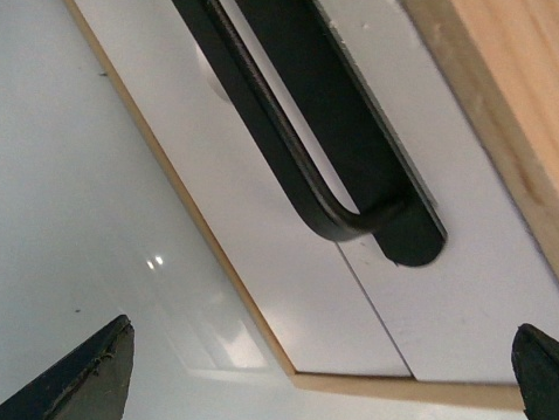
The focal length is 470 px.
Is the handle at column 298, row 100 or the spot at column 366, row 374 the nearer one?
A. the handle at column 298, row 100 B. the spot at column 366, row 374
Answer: A. the handle at column 298, row 100
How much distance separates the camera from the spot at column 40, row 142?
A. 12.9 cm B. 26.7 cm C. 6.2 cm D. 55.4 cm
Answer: B. 26.7 cm
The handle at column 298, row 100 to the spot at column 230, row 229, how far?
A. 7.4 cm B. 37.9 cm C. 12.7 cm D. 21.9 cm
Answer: C. 12.7 cm
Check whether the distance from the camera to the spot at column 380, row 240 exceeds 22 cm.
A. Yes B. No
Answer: B. No
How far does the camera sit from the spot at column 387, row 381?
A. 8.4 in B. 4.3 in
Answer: A. 8.4 in
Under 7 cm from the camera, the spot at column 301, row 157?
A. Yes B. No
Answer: B. No
